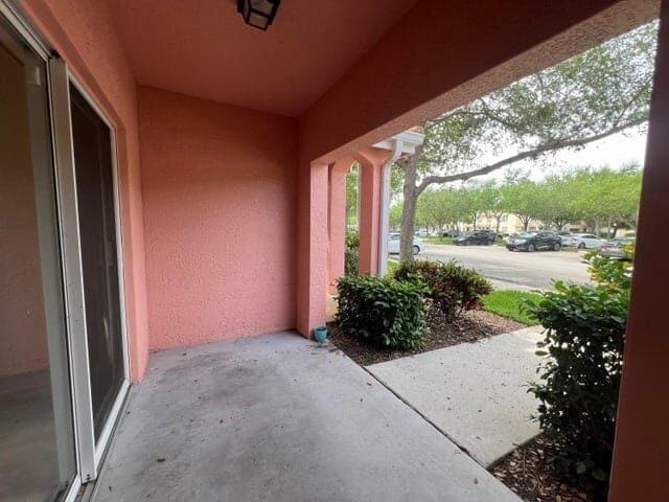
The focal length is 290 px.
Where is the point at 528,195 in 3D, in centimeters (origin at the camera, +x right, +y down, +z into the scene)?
(1735, -500, 2606)

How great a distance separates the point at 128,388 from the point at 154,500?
1246 millimetres

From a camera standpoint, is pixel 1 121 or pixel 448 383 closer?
pixel 1 121

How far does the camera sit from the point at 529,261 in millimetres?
14367

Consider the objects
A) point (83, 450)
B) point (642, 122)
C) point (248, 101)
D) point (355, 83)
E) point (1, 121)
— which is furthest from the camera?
point (642, 122)

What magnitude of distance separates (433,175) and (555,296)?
27.6 ft

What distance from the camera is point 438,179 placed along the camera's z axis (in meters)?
9.49

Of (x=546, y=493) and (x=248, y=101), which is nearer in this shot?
(x=546, y=493)

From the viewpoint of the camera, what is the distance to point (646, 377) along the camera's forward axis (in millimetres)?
959

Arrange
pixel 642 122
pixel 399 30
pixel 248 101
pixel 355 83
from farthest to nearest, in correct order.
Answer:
pixel 642 122 > pixel 248 101 > pixel 355 83 > pixel 399 30

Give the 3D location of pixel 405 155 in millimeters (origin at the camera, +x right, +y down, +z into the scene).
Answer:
(1474, -1998, 6086)

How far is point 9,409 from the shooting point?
1249 mm

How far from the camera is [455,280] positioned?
441 cm

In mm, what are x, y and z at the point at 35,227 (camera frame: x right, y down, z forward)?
(-1404, -110, 1366)

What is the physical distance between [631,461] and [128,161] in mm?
3484

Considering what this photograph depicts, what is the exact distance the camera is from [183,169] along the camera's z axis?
3.22 metres

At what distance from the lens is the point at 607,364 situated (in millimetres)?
1696

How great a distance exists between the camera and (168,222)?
3201 mm

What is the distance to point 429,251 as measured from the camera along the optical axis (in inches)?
769

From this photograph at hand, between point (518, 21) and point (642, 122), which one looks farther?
point (642, 122)

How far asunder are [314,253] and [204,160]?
1.65m

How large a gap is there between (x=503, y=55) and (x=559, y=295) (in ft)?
5.02

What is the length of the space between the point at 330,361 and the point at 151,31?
327 cm
